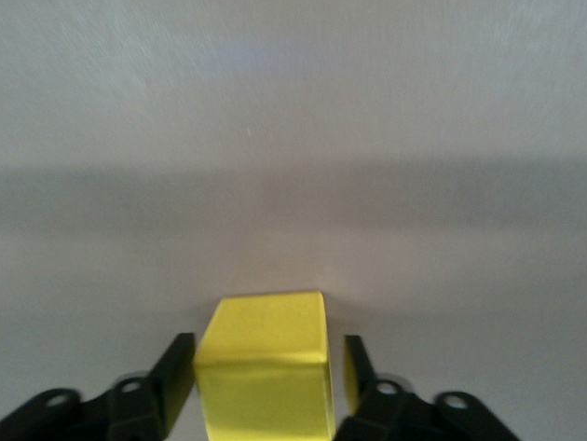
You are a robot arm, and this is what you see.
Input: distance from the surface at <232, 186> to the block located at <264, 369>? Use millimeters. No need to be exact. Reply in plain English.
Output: Straight-line distance, the surface at <232, 186> to the block located at <264, 369>: 76 mm.
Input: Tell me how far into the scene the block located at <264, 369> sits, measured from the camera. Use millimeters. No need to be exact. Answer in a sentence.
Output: The camera depth at the block located at <264, 369> is 130 mm.
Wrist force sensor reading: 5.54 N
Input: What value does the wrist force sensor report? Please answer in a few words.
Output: 5.54 N
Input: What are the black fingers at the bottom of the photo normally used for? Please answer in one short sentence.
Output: They are normally used for grasping and holding objects.
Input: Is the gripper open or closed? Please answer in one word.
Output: Open
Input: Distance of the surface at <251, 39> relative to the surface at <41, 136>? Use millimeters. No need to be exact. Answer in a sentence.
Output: The distance separating the surface at <41, 136> and the surface at <251, 39> is roughly 100 mm.
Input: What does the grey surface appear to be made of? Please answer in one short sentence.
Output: The grey surface appears to be made of brushed metal.
